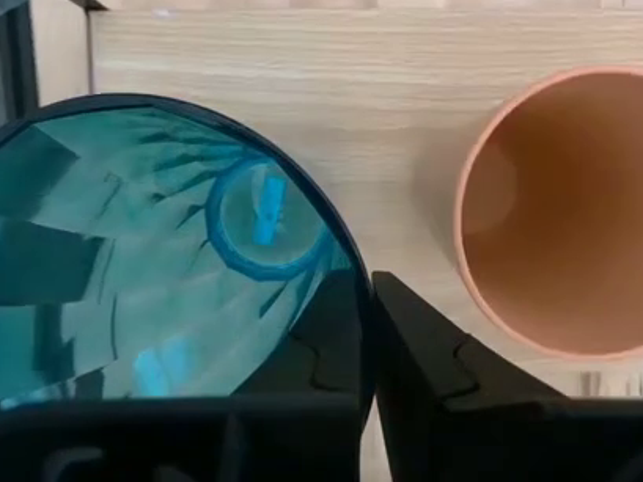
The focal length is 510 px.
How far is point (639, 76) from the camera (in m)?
0.137
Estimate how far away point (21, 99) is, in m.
0.296
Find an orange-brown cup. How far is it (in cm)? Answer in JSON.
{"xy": [601, 209], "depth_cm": 20.4}
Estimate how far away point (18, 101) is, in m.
0.296
